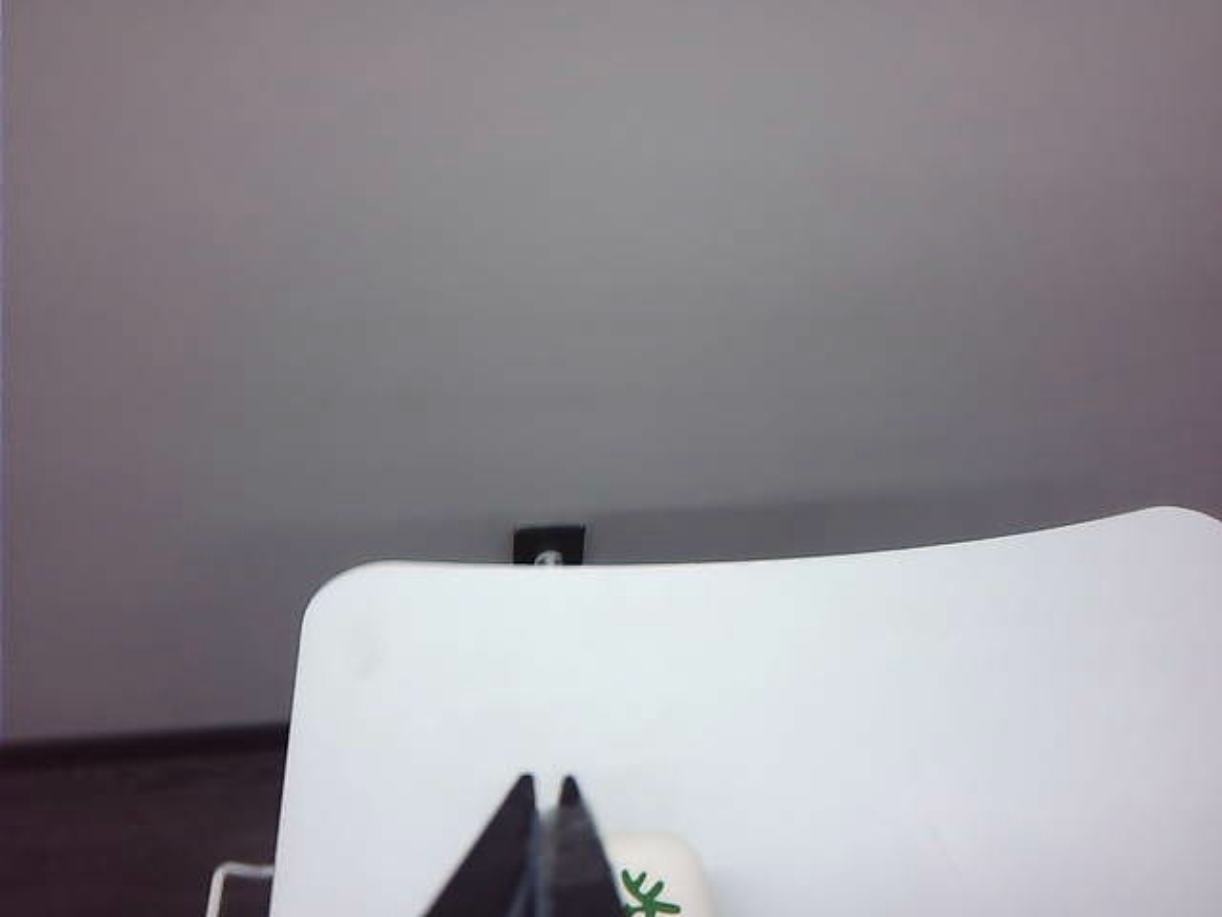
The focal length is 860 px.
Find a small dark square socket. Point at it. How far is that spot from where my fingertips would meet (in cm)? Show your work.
Where the fingertips would meet: pixel (542, 808), depth ≈ 9.5 cm
Small dark square socket: pixel (548, 545), depth ≈ 106.2 cm
Ahead = object depth - fingertip depth = 106.2 - 9.5 = 96.7 cm
Right of the fingertips ≈ -8.7 cm
Down from the fingertips ≈ 6.6 cm
Distance = sqrt(ahead^2 + right^2 + down^2) = sqrt(96.7^2 + (-8.7)^2 + 6.6^2) = 97.3 cm
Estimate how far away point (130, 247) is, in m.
0.758
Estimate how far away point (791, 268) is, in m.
0.877
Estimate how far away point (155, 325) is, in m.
0.806
